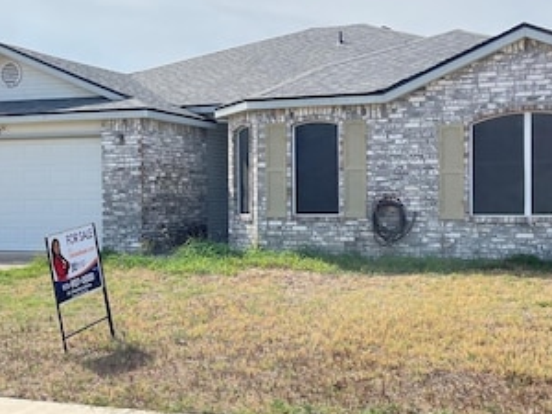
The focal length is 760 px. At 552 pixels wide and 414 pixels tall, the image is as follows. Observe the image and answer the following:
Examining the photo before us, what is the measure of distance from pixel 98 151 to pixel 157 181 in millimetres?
1389

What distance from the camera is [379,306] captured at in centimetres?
939

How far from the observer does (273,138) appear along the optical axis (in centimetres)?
1482

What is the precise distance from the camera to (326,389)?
6033mm

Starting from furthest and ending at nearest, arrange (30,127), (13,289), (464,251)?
(30,127) → (464,251) → (13,289)

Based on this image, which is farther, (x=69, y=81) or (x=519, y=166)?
(x=69, y=81)

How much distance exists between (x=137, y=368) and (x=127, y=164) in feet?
30.1

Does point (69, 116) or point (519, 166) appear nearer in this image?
point (519, 166)

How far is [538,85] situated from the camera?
1302 cm

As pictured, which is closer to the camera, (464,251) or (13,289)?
(13,289)

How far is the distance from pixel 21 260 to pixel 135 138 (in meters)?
3.32

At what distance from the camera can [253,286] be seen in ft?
37.0

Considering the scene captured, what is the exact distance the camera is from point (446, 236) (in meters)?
13.6

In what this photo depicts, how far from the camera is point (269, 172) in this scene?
48.7ft

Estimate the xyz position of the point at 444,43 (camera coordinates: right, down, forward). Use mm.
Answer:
(3698, -3597, 16658)

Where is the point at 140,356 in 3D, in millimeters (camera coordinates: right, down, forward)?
(-1284, 1415, 7220)

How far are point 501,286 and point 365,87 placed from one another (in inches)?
198

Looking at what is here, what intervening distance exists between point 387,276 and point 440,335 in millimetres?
4415

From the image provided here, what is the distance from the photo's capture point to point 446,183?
13561 mm

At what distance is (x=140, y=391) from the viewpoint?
240 inches

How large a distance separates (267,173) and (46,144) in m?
5.07

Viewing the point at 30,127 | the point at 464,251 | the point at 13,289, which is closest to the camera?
the point at 13,289

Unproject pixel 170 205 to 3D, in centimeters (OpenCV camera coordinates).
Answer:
(-228, -4, 1639)
